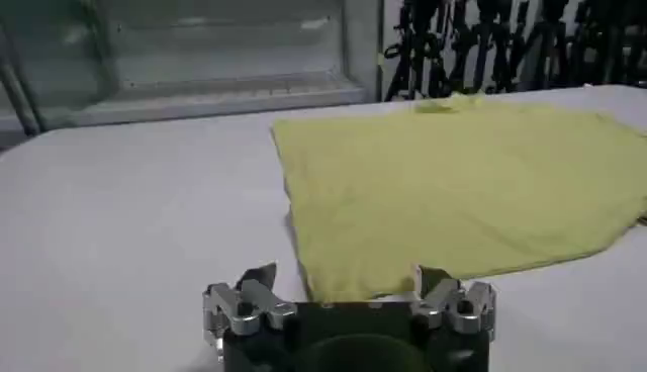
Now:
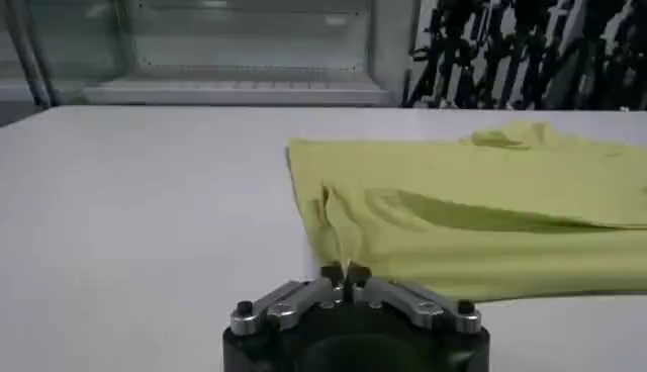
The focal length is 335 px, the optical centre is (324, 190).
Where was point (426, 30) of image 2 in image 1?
[395, 28]
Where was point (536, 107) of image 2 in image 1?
[506, 91]
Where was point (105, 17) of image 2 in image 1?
[85, 43]
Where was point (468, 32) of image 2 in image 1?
[434, 26]
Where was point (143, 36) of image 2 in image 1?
[124, 58]
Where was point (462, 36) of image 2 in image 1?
[429, 31]
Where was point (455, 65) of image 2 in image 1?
[425, 58]
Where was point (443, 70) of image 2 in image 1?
[414, 64]
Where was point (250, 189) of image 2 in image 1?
[233, 186]
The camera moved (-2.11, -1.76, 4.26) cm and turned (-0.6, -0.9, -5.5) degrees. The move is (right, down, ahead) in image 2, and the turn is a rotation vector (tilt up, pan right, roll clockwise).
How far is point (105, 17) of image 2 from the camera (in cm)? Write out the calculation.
Same point in image 1: (85, 43)
Lens distortion: small
Without the rotation = (85, 43) rotated by (0.6, 0.9, 5.5) degrees = (107, 18)
Parallax in x = 107 - 105 = 2 px, too small to triangulate
Depth by eye ≈ 111.7 cm
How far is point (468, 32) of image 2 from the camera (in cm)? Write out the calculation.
Same point in image 1: (434, 26)
Lens distortion: small
Without the rotation = (434, 26) rotated by (0.6, 0.9, 5.5) degrees = (456, 32)
Parallax in x = 456 - 468 = -12 px
Pixels from centre = 456 - 324 = 132 px
Depth = (focal length × move right - pixels from centre × move ahead) / parallax = (335 × (-2.11) - 132 × 4.26) / (-12) = (-706.85 - 562.32) / (-12) = -1269.17 / (-12) = 105.8 cm
